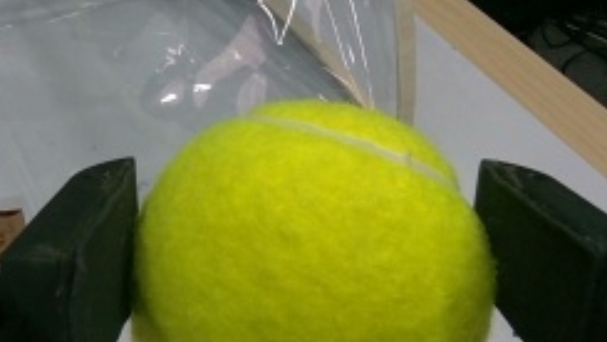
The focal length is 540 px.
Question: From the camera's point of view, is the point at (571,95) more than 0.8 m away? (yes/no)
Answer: no

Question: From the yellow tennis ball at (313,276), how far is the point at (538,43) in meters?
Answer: around 1.784 m

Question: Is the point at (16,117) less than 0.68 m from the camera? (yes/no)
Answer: yes

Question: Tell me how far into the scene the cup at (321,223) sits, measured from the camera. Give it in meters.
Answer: cup not found

